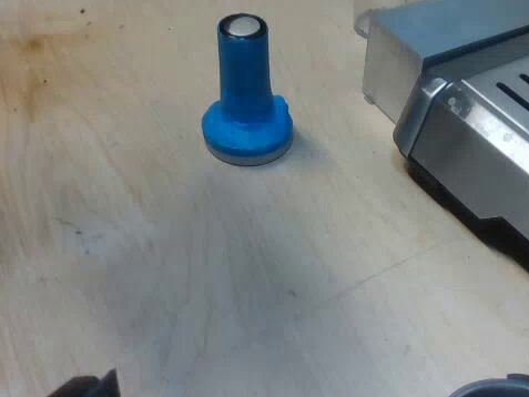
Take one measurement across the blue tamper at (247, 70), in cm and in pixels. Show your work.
Real span ~ 7.8 cm
Edges: (247, 13), (247, 165)
Span in the image = 165 - 13 = 152 px
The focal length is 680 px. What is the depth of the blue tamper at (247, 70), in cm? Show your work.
Depth = focal length * real span / span in the image = 680 * 7.8 / 152 = 34.9 cm
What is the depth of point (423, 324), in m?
0.306
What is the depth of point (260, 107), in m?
0.363
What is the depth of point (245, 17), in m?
0.344
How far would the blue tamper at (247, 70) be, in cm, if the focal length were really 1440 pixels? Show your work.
Depth = focal length * real span / span in the image = 1440 * 7.8 / 152 = 73.9 cm
